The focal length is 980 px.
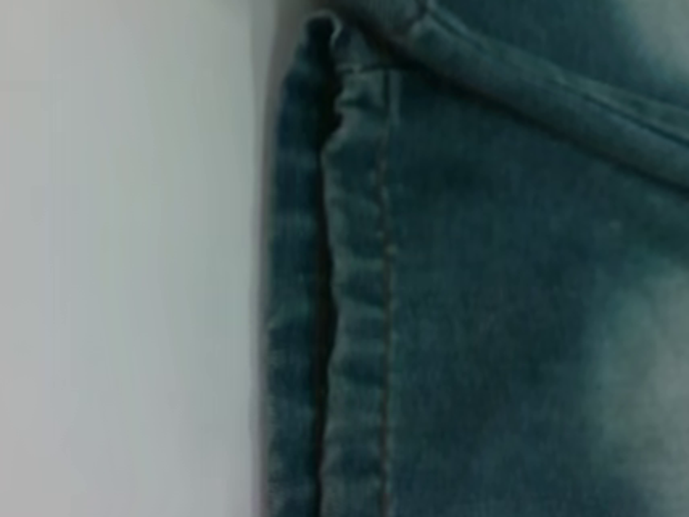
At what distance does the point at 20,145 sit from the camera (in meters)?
0.183

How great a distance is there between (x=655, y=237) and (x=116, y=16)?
0.154 metres

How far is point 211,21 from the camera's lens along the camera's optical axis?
213mm

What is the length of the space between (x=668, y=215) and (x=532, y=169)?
1.78 inches

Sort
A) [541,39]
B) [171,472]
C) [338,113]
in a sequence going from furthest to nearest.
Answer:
[541,39]
[338,113]
[171,472]

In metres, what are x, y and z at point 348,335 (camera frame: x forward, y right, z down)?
(0.215, 0.001, 0.017)

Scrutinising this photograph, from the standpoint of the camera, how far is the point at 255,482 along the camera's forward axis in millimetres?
201

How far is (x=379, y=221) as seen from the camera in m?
0.225

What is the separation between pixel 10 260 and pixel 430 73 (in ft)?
0.359

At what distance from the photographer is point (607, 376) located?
0.259m

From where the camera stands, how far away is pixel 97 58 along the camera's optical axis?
0.196 metres

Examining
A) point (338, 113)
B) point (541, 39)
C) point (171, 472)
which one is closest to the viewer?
point (171, 472)

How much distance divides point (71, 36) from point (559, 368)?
5.56 inches

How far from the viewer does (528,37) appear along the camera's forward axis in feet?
0.876

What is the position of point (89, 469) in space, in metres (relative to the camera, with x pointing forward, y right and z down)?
(0.181, -0.048, 0.039)

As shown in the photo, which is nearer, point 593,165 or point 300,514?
point 300,514

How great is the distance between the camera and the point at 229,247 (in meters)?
0.206

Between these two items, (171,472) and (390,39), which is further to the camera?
(390,39)

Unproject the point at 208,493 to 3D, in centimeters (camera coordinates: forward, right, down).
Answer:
(19.4, -2.7, 4.7)

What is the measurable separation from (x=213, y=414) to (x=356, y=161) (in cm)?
6.7

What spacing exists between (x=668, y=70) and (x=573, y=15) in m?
0.040

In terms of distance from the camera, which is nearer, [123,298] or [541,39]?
[123,298]

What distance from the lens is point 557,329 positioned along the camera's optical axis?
25.2cm
